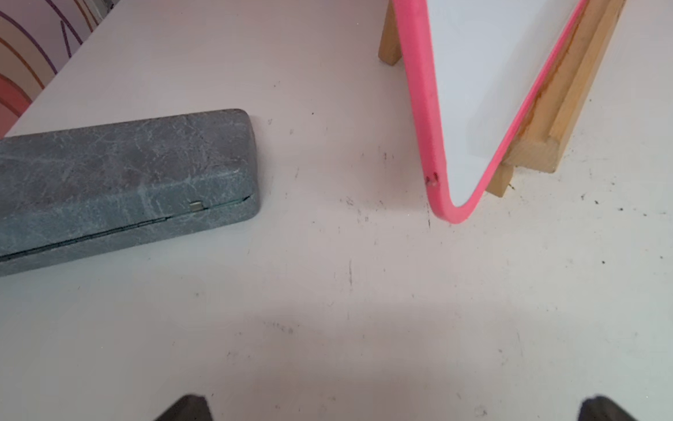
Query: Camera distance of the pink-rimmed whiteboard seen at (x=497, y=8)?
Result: approx. 11.4 cm
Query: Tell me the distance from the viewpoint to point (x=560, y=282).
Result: approx. 17.2 cm
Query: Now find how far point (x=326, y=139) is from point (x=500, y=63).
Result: approx. 13.6 cm
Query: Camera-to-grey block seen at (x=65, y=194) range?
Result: approx. 19.8 cm
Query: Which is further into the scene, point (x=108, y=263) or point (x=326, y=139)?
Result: point (x=326, y=139)
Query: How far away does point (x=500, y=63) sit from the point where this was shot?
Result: approx. 12.7 cm
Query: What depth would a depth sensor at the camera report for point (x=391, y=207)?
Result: approx. 21.0 cm
